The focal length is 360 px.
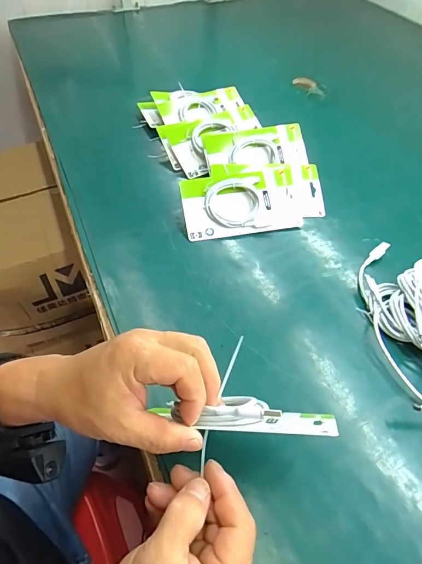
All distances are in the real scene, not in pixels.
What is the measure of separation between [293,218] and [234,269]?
142 millimetres

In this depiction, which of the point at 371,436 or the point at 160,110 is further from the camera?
the point at 160,110

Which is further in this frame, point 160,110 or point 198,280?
point 160,110

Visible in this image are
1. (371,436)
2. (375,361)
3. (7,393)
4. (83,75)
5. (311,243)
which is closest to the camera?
(7,393)

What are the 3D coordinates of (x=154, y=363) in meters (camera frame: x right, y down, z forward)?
(-0.038, 0.055, 0.247)

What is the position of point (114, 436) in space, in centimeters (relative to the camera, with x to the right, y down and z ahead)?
(-6.8, 10.8, 25.4)

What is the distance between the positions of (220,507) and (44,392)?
0.480 ft

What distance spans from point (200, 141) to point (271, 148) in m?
0.127

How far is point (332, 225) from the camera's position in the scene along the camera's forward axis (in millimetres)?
573

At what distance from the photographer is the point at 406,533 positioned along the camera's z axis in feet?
1.043

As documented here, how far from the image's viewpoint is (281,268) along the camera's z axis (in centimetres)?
50.9

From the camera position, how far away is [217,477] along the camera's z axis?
0.258 m

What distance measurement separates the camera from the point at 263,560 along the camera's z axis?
0.993 feet

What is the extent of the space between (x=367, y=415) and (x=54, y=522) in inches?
16.22

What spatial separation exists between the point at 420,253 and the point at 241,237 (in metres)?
0.263

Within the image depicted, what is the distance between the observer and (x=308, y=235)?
553 mm

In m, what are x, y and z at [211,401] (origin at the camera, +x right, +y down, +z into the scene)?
(0.001, 0.089, 0.271)

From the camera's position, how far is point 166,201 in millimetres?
593

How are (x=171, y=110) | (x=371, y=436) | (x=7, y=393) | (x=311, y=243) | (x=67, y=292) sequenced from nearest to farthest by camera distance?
1. (x=7, y=393)
2. (x=371, y=436)
3. (x=311, y=243)
4. (x=171, y=110)
5. (x=67, y=292)

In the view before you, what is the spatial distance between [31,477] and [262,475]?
201mm

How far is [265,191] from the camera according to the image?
22.45 inches

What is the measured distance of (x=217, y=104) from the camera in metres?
0.726

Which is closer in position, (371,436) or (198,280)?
(371,436)
